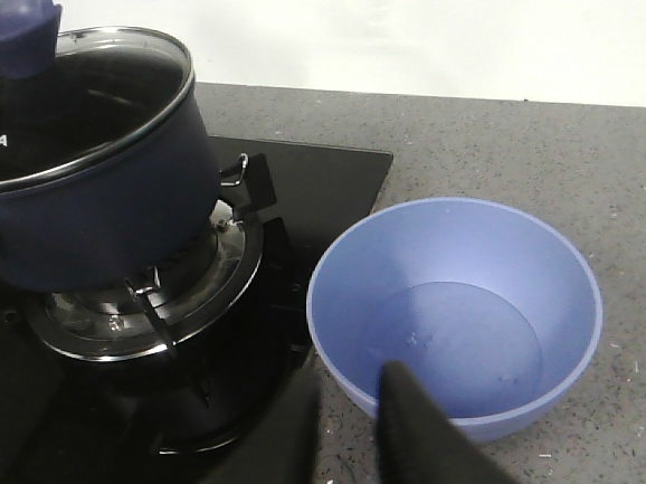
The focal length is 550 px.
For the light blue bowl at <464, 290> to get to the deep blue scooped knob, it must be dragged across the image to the left.
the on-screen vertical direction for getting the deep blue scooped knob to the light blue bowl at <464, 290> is down
